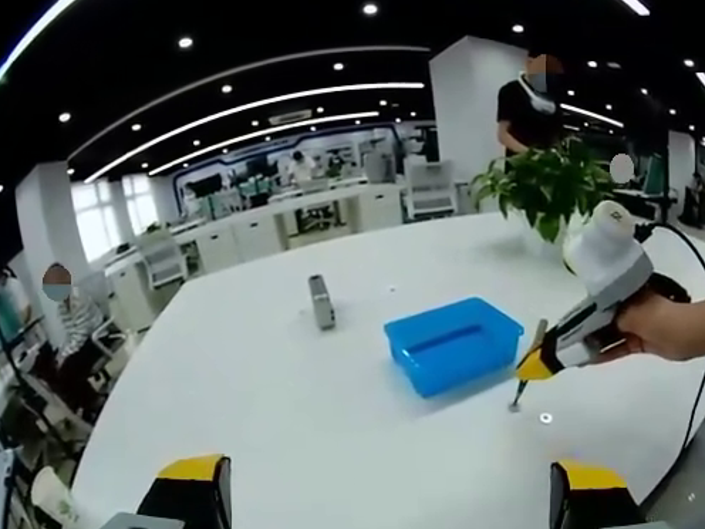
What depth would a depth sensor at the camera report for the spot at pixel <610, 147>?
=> That's 353.4 centimetres.
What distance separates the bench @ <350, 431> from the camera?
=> About 31.1 centimetres from the camera.
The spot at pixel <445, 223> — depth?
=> About 114.6 centimetres from the camera.
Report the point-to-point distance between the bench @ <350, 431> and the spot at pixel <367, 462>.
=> About 5.2 centimetres, straight-line.
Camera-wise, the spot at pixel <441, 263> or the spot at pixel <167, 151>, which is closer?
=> The spot at pixel <441, 263> is closer to the camera.
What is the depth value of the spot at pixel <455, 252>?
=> Its depth is about 81.8 centimetres.
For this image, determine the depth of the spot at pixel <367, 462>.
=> Somewhere near 26.4 centimetres.
